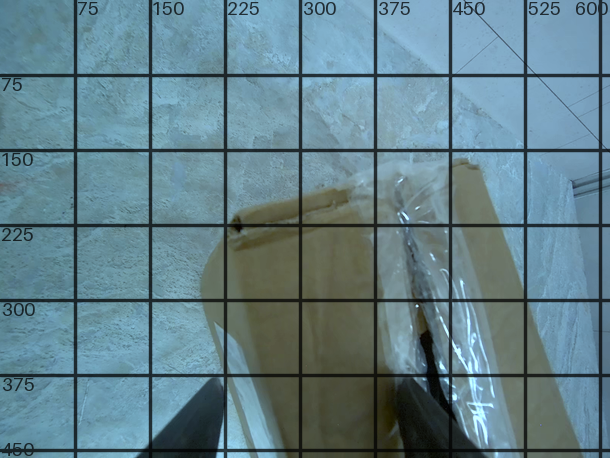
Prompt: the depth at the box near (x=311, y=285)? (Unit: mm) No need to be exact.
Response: 81

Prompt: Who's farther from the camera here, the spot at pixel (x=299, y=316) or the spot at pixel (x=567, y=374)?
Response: spot at pixel (x=567, y=374)

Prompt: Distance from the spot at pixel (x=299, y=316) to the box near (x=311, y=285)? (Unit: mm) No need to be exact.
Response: 10

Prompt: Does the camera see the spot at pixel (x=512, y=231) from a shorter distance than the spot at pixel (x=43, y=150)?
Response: No

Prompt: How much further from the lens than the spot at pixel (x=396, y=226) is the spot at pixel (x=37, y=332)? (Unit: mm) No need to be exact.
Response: 62

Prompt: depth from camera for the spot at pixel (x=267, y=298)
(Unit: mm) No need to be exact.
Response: 76

